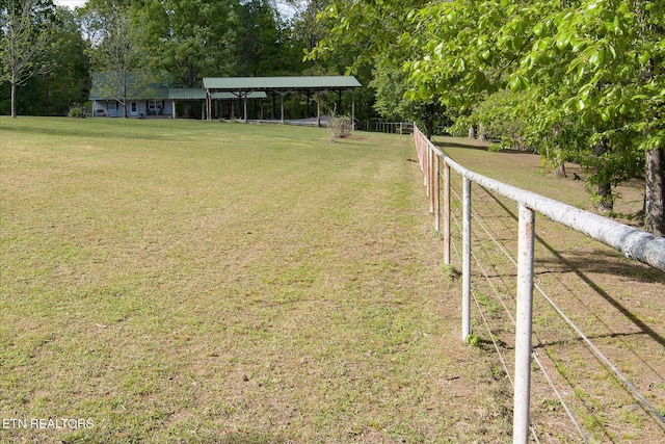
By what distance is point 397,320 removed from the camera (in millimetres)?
5090

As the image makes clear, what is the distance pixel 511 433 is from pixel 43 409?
8.76ft

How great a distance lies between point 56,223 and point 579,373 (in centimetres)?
696

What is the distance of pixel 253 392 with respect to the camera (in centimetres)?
375

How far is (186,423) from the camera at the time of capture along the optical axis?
334 centimetres

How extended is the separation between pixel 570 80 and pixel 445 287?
7.77ft

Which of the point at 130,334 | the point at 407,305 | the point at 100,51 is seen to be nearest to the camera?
the point at 130,334

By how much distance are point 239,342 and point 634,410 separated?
272cm

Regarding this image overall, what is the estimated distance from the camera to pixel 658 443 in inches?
128

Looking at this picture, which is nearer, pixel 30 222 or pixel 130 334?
pixel 130 334

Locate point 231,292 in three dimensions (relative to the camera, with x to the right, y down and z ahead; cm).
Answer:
(-98, 68, 570)

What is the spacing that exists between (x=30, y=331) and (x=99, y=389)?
3.94ft

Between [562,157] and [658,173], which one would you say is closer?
[658,173]

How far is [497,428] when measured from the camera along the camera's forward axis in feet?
10.9

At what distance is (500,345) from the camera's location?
4570 millimetres

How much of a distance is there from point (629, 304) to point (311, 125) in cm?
4535

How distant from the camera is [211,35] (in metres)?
62.8

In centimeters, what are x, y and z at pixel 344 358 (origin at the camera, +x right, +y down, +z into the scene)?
(9, 99, 429)

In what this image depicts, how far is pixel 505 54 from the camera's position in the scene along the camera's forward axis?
5754mm

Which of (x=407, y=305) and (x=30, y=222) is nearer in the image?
(x=407, y=305)

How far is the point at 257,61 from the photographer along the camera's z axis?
76688 mm

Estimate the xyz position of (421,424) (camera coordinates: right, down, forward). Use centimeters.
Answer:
(51, 116, 339)

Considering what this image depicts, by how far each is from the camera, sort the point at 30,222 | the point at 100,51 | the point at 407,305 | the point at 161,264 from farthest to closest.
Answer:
the point at 100,51 → the point at 30,222 → the point at 161,264 → the point at 407,305
